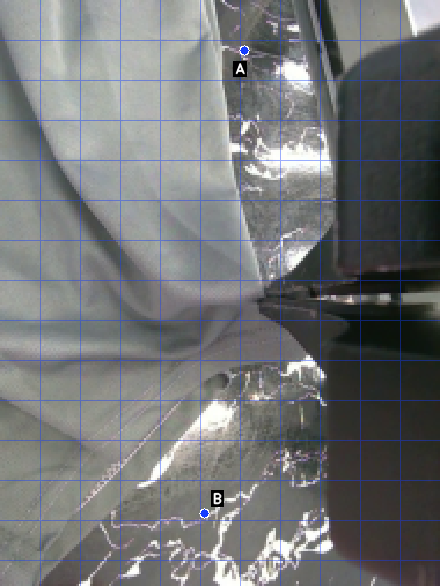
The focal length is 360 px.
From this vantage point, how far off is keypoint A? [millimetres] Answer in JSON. {"value_mm": 272}
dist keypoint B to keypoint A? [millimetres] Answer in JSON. {"value_mm": 318}
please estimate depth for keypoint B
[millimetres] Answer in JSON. {"value_mm": 195}
